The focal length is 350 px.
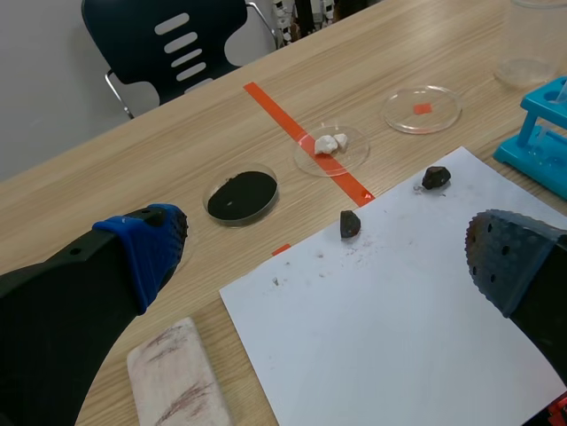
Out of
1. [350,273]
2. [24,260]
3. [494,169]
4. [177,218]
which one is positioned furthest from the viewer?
[24,260]

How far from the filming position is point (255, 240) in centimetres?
35.3

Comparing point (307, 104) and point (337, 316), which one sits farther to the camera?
point (307, 104)

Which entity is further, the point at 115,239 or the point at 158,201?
the point at 158,201

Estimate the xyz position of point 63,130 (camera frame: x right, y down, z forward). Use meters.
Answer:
(-0.633, -0.253, 0.979)

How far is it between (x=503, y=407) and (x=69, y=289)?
10.46 inches

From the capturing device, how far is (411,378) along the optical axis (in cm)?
24.7

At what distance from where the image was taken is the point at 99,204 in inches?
17.38

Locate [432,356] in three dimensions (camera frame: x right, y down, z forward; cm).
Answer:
(10.7, 10.0, 25.3)

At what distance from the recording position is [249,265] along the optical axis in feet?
1.102

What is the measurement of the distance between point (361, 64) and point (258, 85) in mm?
158

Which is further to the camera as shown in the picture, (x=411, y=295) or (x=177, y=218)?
(x=411, y=295)

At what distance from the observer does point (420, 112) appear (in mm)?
419

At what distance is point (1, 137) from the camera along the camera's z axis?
890 millimetres

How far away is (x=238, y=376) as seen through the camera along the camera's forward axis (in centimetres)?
27.2

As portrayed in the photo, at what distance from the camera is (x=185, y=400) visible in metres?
0.255

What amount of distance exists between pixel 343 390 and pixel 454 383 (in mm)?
77

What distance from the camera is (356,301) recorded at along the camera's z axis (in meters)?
0.290

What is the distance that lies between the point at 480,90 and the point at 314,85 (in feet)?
0.710

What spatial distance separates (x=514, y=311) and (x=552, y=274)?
18 mm

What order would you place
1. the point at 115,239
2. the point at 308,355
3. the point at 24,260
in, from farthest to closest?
the point at 24,260 > the point at 308,355 > the point at 115,239

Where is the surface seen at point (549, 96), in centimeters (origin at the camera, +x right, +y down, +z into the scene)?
(22.5, -10.5, 29.5)

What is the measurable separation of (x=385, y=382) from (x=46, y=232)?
42.5 centimetres
